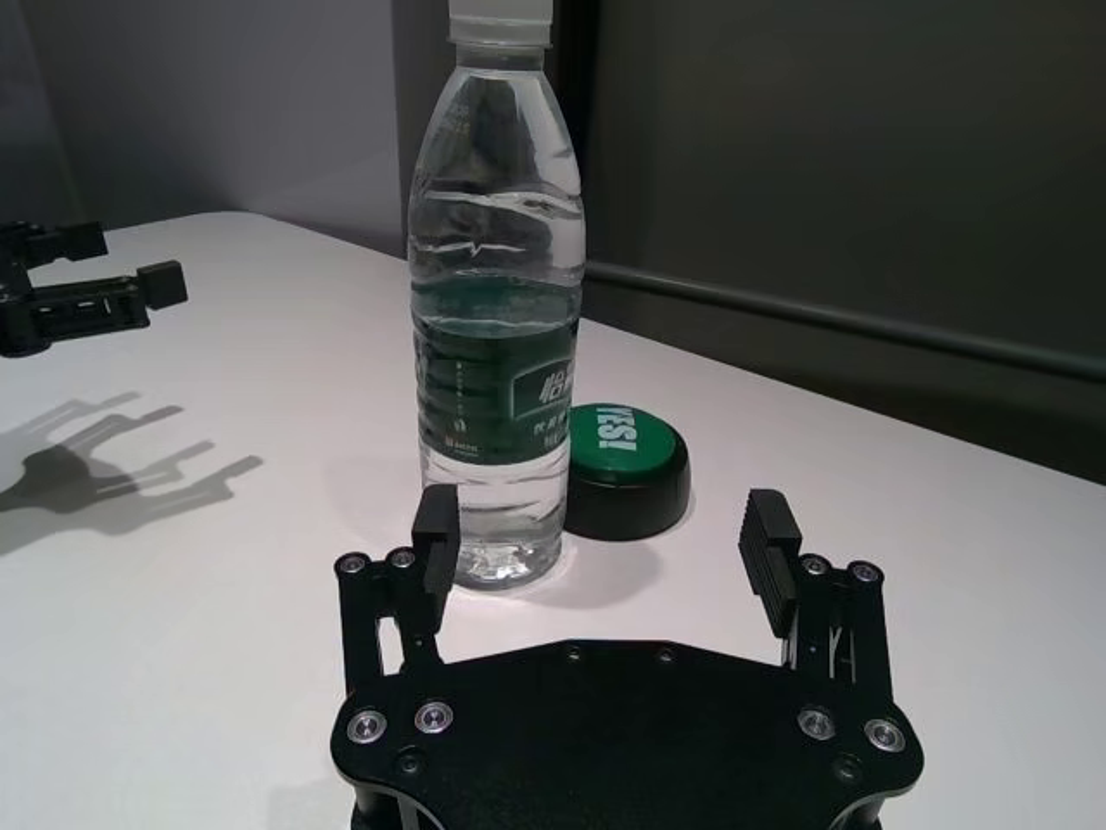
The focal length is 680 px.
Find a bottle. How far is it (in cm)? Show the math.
Position in the image: (493, 346)
Edges: (410, 295), (581, 295)
Span in the image = 581 - 410 = 171 px
True span: about 6.0 cm
Depth = focal length * true span / span in the image = 680 * 6.0 / 171 = 23.9 cm
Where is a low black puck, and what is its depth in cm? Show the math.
Position in the image: (626, 469)
Edges: (626, 540), (633, 407)
Span in the image = sqrt((633 - 626)^2 + (540 - 407)^2) = 133 px
True span: about 6.6 cm
Depth = focal length * true span / span in the image = 680 * 6.6 / 133 = 33.7 cm
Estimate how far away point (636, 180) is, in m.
0.754
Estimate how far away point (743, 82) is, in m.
0.650
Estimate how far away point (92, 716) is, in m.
0.233
